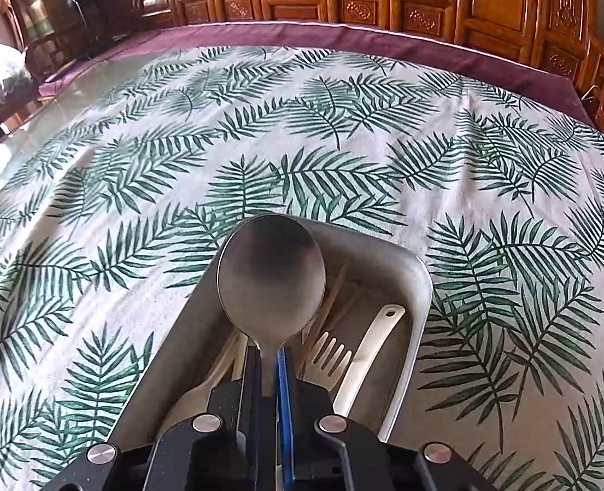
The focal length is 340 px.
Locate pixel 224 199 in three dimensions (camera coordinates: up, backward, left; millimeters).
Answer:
(43, -299, 70)

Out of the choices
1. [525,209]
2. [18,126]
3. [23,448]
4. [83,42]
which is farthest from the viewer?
[83,42]

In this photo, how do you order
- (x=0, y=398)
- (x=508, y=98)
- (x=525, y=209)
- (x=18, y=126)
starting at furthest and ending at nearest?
(x=18, y=126)
(x=508, y=98)
(x=525, y=209)
(x=0, y=398)

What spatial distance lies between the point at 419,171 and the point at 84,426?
355 millimetres

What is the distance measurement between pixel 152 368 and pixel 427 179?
0.275 metres

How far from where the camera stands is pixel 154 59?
0.602m

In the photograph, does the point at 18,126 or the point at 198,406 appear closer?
the point at 198,406

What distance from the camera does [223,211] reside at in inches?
11.40

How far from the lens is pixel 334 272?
22.4cm

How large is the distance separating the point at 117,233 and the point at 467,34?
113.3cm

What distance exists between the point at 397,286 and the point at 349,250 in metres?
0.038

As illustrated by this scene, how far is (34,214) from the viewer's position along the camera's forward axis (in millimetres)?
323

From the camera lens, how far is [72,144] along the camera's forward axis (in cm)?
40.3

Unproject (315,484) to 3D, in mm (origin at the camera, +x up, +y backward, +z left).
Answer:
(-52, -61, -4)

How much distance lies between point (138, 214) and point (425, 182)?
27.3 cm

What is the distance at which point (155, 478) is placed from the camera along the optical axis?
52 mm

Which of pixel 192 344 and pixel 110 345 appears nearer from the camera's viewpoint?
pixel 192 344

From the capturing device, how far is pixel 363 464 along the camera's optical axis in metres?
0.060

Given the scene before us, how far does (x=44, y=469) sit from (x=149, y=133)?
15.55 inches

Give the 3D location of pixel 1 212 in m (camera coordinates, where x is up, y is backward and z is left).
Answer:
(0.060, -0.339, 0.426)

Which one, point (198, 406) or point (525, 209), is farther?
point (525, 209)

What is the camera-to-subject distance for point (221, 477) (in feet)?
0.194

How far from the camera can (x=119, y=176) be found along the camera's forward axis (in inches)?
13.39
